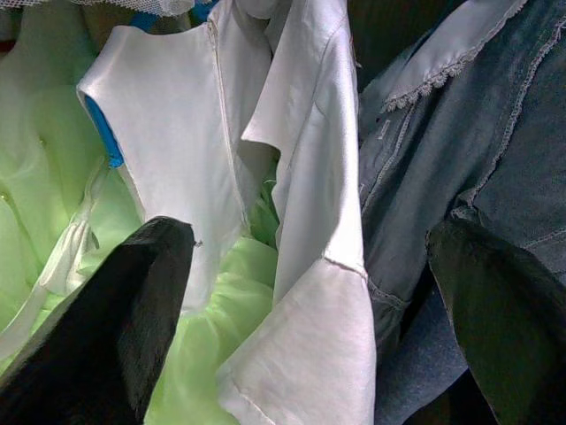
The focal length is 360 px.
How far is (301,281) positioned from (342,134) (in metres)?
0.090

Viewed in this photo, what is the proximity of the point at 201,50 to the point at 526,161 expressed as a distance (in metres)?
0.229

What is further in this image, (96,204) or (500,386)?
(96,204)

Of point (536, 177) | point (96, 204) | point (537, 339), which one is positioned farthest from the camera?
point (96, 204)

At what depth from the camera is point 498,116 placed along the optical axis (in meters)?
0.230

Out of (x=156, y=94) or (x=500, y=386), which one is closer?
(x=500, y=386)

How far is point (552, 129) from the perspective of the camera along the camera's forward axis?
198 mm

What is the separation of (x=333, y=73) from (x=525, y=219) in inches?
5.62

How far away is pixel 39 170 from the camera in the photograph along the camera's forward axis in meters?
0.276

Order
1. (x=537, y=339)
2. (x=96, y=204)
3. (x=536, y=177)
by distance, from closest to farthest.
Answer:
(x=537, y=339), (x=536, y=177), (x=96, y=204)

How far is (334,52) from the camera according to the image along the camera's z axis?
0.756ft

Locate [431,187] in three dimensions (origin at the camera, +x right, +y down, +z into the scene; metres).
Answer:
(0.117, -0.017, 0.283)

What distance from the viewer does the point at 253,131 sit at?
0.315 m

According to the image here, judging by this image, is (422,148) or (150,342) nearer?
(150,342)

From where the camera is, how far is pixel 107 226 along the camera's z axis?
0.899 ft

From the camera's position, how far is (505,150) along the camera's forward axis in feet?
0.740

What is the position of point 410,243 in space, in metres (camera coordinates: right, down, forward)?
(0.108, 0.030, 0.304)

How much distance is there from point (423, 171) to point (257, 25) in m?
0.194

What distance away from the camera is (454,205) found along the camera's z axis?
0.268 meters

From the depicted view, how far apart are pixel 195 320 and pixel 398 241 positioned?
19.8 centimetres

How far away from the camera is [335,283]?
7.22 inches

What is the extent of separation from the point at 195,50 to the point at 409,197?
0.670 feet

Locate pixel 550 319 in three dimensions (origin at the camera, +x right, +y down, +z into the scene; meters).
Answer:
(0.045, 0.019, 0.060)
